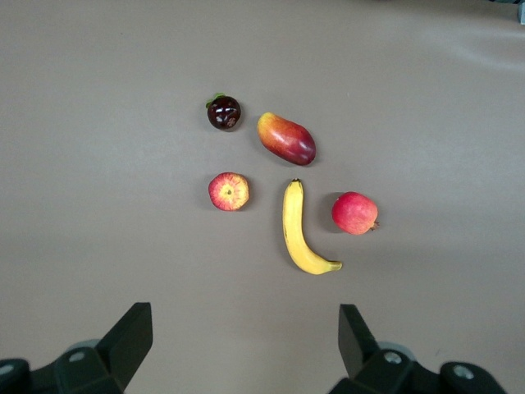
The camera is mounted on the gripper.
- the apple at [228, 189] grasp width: 7.0 centimeters
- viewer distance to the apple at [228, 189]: 55.7 centimeters
